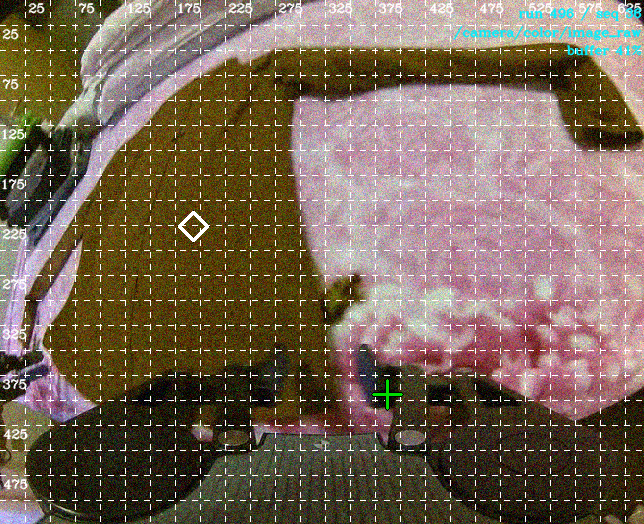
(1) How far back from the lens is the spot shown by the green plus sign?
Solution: Approx. 9.1 cm.
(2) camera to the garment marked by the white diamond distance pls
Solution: Approx. 28.4 cm.
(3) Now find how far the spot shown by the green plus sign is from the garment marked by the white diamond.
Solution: Approx. 25.9 cm.
